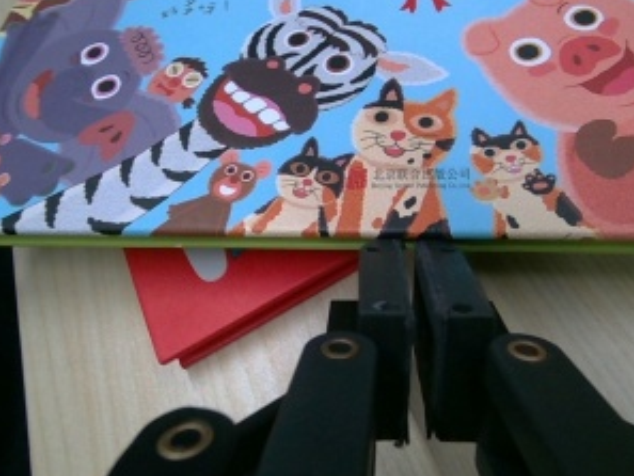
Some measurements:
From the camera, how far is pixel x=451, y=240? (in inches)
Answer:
That's 3 in.
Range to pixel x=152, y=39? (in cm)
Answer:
It's 13 cm away.
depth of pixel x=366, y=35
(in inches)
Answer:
Estimated at 4 in.
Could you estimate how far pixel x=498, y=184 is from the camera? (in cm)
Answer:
Its depth is about 9 cm.
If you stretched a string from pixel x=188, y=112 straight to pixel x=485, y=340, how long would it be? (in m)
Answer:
Approximately 0.08 m.
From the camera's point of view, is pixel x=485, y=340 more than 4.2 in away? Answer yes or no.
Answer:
No
